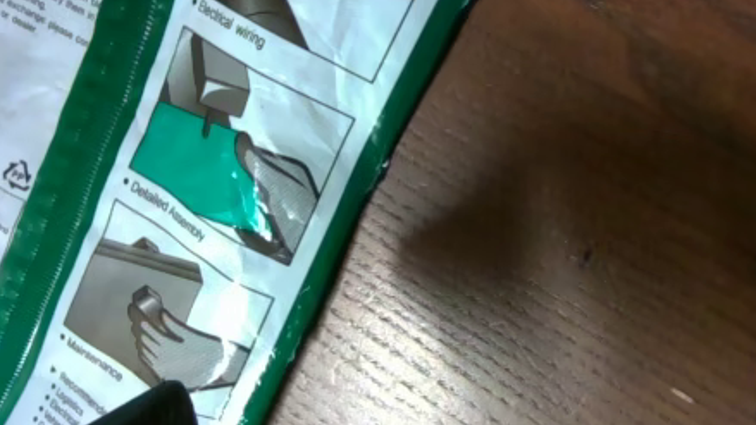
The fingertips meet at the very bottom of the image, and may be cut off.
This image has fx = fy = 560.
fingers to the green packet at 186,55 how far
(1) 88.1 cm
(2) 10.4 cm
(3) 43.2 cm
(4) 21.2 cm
2
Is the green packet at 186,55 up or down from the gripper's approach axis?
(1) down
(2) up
2
